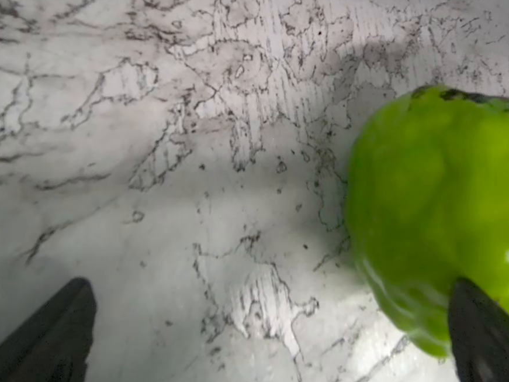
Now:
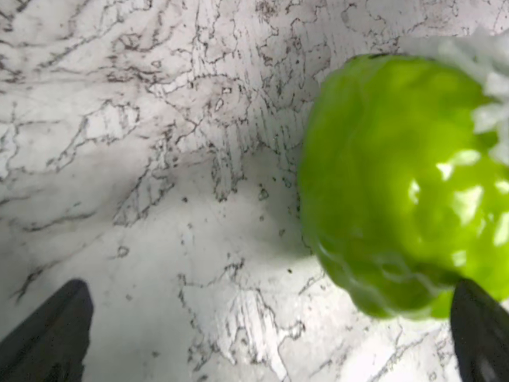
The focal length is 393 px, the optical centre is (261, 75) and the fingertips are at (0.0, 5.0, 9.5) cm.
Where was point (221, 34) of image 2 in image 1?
out of view
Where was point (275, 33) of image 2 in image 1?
[298, 1]
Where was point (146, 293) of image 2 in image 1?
[161, 261]
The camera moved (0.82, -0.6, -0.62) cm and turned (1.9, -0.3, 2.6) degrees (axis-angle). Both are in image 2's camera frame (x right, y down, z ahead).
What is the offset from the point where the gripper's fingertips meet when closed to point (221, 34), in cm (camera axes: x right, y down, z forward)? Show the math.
In image 1: out of view, so can't triangulate
Estimated depth ≈ 14.1 cm
Right of the camera = (x − centre x) × depth ÷ focal length = (221 − 261) × 14.1 ÷ 393 = -1.4 cm
Down from the camera = (y − centre y) × depth ÷ focal length = (34 − 75) × 14.1 ÷ 393 = -1.5 cm
From the fingertips = (right, down, depth) − fingertips = (-1.4, -1.5, 14.1) − (0.0, 5.0, 9.5) = (-1.4, -6.5, 4.6) cm
Would the fingertips close on that exact spot? no
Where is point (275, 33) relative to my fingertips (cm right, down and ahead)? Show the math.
In image 1: (298, 1)
Lens distortion: small
With the camera's turn undone = (298, 1) rotated by (-1.9, 0.3, -2.6) degrees = (297, 13)
Shift in x = 297 − 275 = 22 px
Pixels from centre = 297 − 261 = 36 px
Depth = (focal length × move right − pixels from centre × move ahead) ÷ shift = (393 × 0.82 − 36 × (-0.62)) ÷ 22 = (322.26 − (-22.32)) ÷ 22 = 344.58 ÷ 22 = 15.7 cm
Right of the camera = (x − centre x) × depth ÷ focal length = (275 − 261) × 15.7 ÷ 393 = 0.6 cm
Down from the camera = (y − centre y) × depth ÷ focal length = (33 − 75) × 15.7 ÷ 393 = -1.7 cm
From the fingertips = (right, down, depth) − fingertips = (0.6, -1.7, 15.7) − (0.0, 5.0, 9.5) = (0.6, -6.7, 6.2) cm
Would the fingertips close on that exact spot? no
